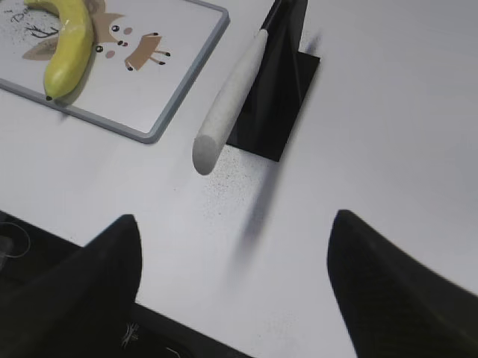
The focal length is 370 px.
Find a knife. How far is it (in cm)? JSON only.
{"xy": [232, 101], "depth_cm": 26.1}
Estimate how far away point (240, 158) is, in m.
0.400
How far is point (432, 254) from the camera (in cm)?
35.6
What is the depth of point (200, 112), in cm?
42.7
